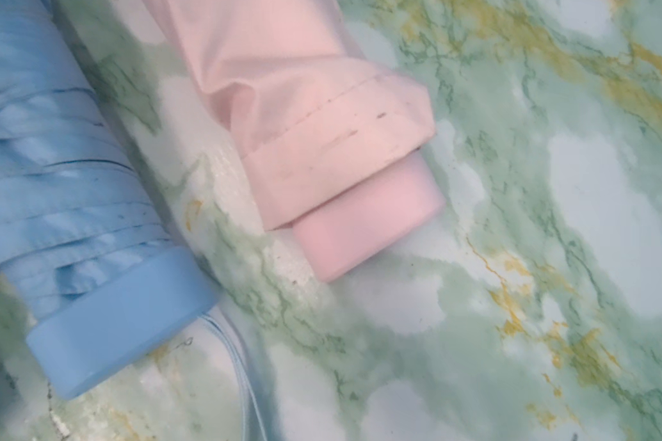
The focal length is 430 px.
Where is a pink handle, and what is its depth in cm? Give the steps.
Location: (371, 224)
Endpoints: (305, 255), (434, 180)
Size in pixels = √((434 - 305)² + (255 - 180)²) = 149 px
True size ≈ 5.2 cm
Depth = focal length × true size / size in pixels = 430 × 5.2 / 149 = 15.0 cm
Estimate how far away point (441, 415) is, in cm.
17.1
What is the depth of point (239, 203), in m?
0.173
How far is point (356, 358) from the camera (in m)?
0.170
